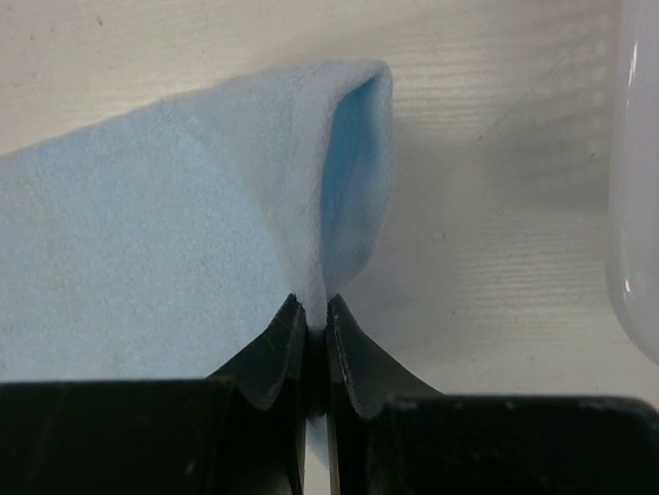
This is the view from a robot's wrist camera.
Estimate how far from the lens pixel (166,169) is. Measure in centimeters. 24.8cm
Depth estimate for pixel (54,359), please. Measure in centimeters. 29.4cm
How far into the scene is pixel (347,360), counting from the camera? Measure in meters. 0.092m
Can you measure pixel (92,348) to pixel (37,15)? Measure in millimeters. 194mm
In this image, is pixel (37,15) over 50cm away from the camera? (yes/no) no
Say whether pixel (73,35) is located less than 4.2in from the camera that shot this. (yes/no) no
